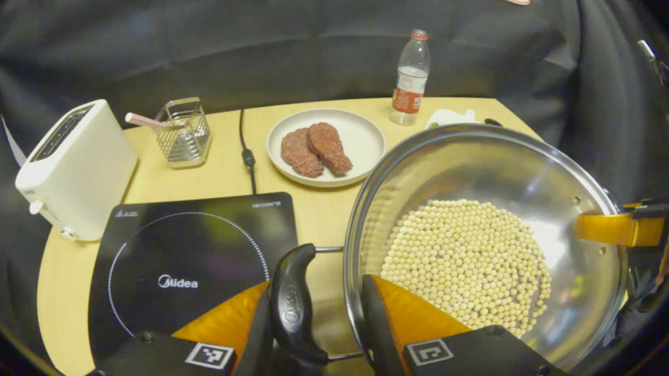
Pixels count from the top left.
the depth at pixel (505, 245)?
Roughly 20.0 cm
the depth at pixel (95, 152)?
Roughly 25.6 cm
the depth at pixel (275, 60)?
Roughly 45.5 cm
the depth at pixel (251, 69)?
Roughly 45.8 cm
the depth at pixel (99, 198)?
Roughly 26.5 cm
